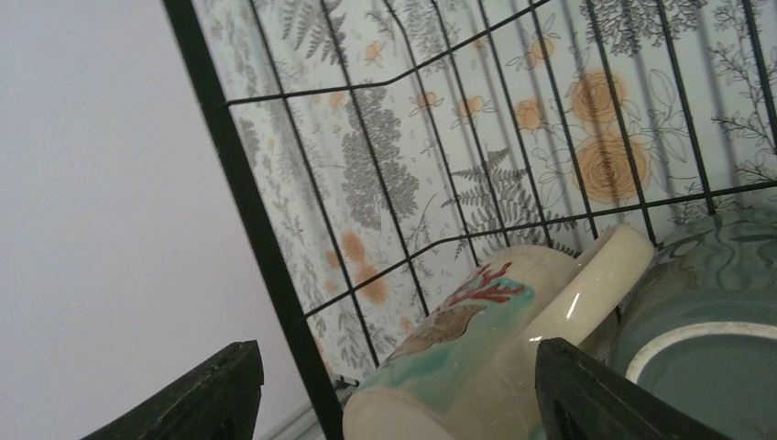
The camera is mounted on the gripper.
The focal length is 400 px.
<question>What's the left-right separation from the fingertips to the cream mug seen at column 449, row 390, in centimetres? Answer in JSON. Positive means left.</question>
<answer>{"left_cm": -1.9}</answer>
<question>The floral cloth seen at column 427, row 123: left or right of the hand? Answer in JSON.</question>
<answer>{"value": "right"}</answer>
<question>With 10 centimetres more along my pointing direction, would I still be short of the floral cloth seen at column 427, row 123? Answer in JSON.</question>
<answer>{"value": true}</answer>
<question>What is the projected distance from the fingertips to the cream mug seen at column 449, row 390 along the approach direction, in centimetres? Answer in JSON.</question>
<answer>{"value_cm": 3.0}</answer>
